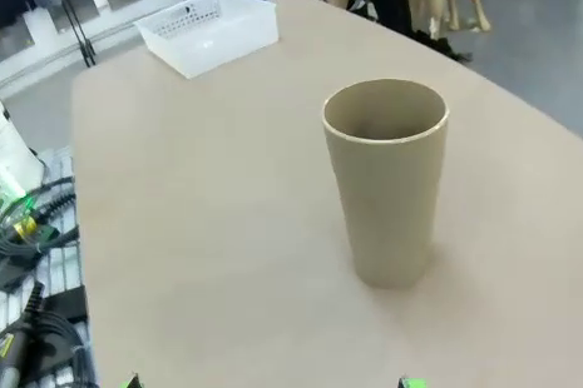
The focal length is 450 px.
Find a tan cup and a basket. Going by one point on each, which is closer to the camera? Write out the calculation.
Tan cup: pixel (384, 124), depth ≈ 33.3 cm
Basket: pixel (208, 15), depth ≈ 94.2 cm
Depths: 33.3 < 94.2
Closer: tan cup
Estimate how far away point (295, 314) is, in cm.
38.0
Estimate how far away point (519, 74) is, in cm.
214.8
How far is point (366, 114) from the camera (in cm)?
32.5
